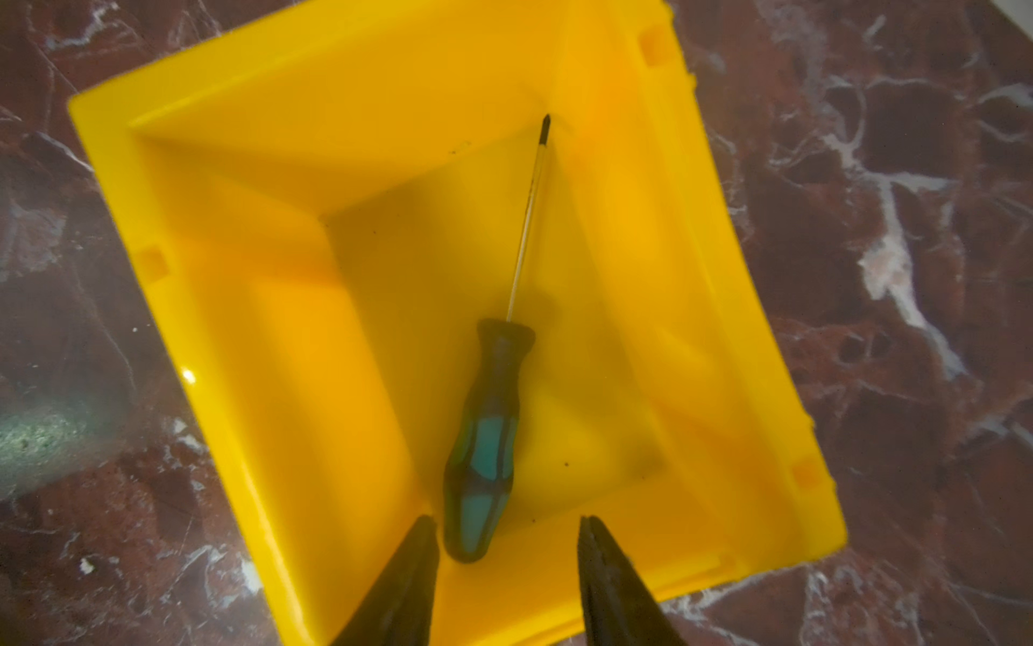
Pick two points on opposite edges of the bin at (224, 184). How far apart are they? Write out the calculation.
True size ≈ 11.6 cm
Edges: (193, 408), (730, 222)
Size in the image = √((730 − 193)² + (408 − 222)²) = 568 px
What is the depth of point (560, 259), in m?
0.146
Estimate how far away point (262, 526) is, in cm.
7.7
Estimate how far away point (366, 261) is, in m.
0.146
